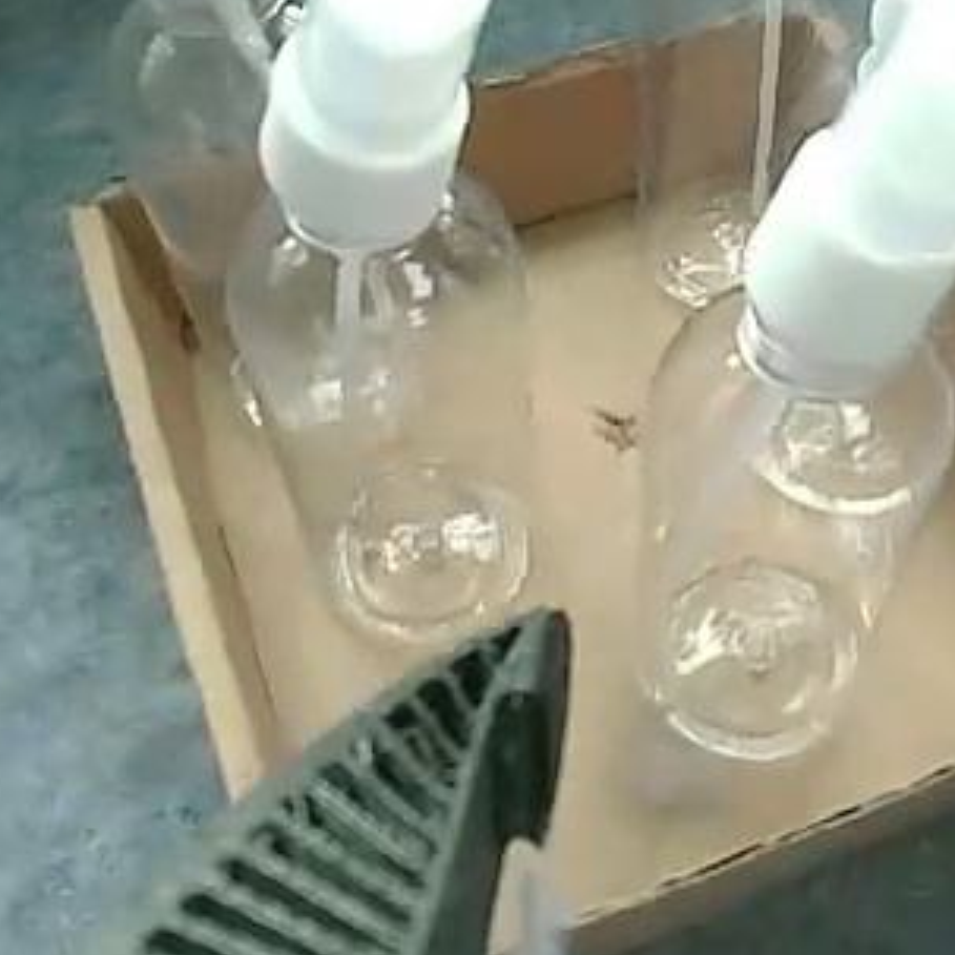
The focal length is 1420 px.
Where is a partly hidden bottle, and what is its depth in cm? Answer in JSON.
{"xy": [798, 420], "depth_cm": 17.4}
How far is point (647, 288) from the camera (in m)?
0.304
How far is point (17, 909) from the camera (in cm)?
22.7
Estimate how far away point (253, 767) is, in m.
0.200
